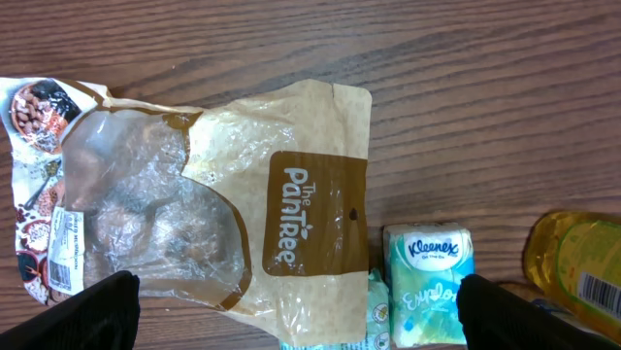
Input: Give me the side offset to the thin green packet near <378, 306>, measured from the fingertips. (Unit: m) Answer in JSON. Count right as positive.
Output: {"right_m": 0.044}
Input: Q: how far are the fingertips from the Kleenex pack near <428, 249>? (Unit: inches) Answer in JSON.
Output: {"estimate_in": 4.9}
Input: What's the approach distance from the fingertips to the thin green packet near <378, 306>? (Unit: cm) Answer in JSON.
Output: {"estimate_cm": 7.1}
